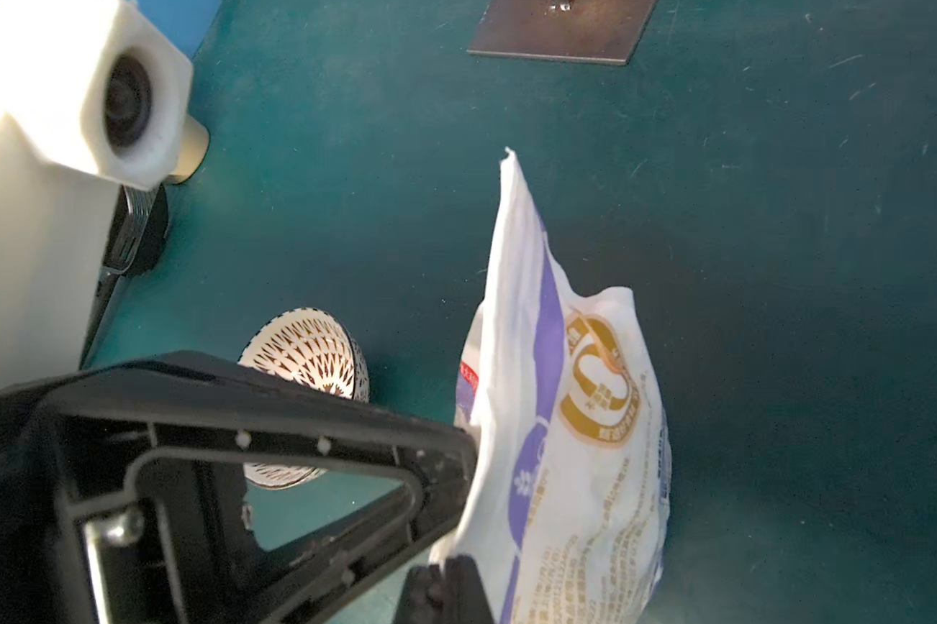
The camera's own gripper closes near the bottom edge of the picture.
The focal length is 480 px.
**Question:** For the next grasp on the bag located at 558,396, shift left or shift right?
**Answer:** Right

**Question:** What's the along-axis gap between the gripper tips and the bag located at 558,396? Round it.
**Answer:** 0.06 m

